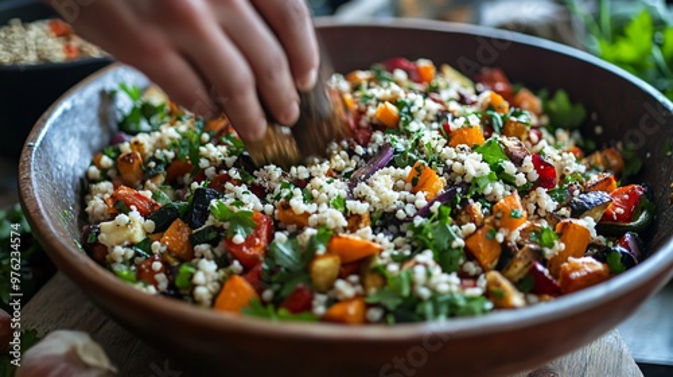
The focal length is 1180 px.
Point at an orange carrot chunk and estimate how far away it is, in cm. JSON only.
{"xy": [234, 295], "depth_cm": 54.1}
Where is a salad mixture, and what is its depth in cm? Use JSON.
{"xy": [369, 203], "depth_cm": 59.2}
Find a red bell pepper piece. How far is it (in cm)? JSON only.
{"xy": [253, 243], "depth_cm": 57.0}
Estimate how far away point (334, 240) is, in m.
0.55
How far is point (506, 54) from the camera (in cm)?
79.1
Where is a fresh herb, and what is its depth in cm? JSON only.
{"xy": [276, 313], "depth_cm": 53.5}
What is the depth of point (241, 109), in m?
0.55
